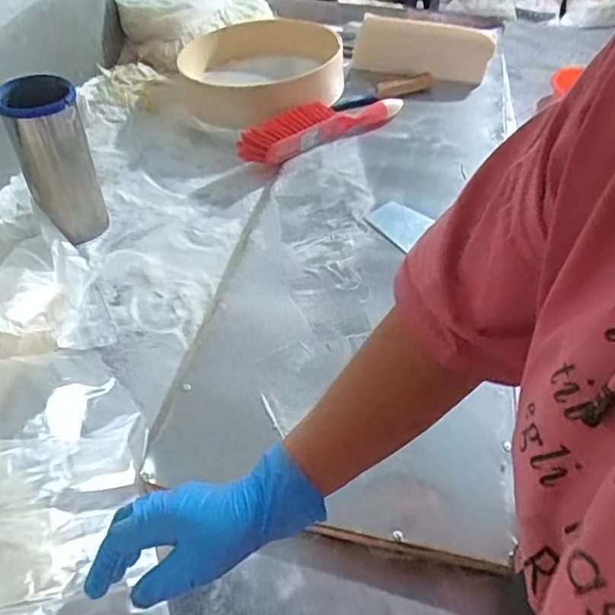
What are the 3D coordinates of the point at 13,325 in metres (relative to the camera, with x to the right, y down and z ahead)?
(-0.314, 0.019, 0.614)

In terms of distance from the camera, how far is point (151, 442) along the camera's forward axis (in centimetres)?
57.7

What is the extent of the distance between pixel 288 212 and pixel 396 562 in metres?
0.512

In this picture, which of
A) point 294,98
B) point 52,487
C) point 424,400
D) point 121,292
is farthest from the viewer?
point 294,98

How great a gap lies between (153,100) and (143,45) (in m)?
0.204

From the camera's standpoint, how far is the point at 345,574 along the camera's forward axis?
502 mm

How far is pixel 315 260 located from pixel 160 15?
72.4cm

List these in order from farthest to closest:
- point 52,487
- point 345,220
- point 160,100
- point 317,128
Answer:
point 160,100 > point 317,128 > point 345,220 > point 52,487

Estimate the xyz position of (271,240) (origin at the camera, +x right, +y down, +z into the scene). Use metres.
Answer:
(-0.051, -0.095, 0.810)

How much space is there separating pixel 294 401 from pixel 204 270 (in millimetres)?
260

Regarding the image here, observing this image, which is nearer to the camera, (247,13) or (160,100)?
(160,100)

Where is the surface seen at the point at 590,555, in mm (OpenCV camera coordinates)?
(107, 93, 217)

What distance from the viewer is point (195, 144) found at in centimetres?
99.0

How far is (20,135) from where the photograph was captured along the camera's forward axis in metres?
0.687

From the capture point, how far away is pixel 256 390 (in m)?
0.628

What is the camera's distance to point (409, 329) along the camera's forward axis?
1.363 feet

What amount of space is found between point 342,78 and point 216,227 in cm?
50.3

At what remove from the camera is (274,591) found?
488 millimetres

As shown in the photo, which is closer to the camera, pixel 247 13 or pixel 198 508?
pixel 198 508

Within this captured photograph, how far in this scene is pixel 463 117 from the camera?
1076mm

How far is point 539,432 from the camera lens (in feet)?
0.858

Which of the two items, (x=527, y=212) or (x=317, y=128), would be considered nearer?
(x=527, y=212)

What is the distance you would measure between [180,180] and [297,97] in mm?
440
